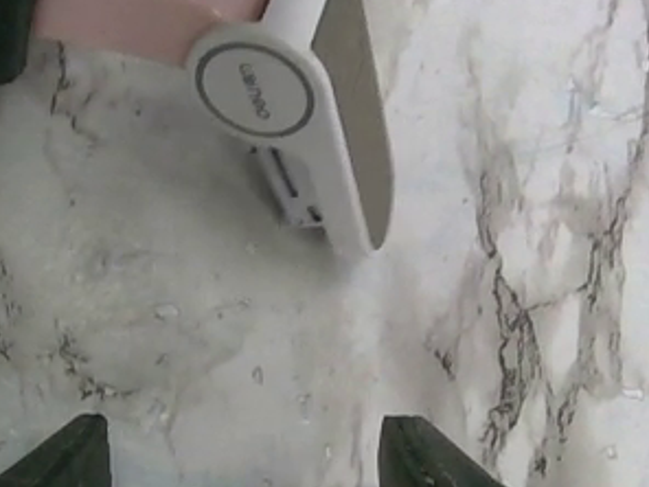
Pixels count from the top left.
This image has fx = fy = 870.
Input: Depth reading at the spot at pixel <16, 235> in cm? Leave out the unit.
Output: 16.9
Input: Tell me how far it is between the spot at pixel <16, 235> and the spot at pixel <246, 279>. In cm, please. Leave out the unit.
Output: 4.8
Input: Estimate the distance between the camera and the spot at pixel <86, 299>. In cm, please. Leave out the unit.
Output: 17.2
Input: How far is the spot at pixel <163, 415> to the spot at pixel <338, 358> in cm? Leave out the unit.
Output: 4.2
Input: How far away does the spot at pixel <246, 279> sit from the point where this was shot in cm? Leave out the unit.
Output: 18.6
